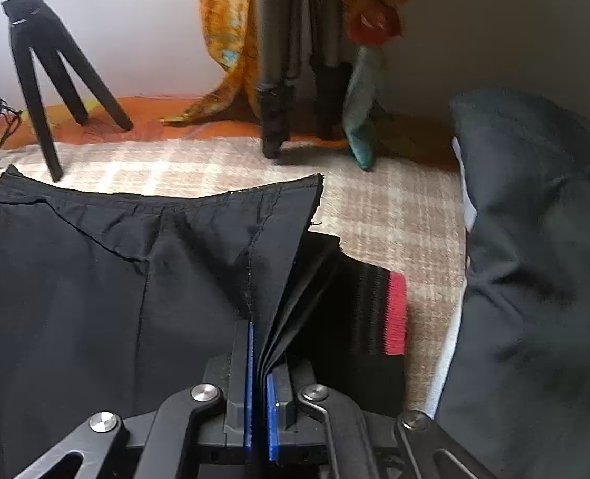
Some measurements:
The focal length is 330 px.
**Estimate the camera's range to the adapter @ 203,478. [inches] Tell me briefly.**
I can't spot any adapter.

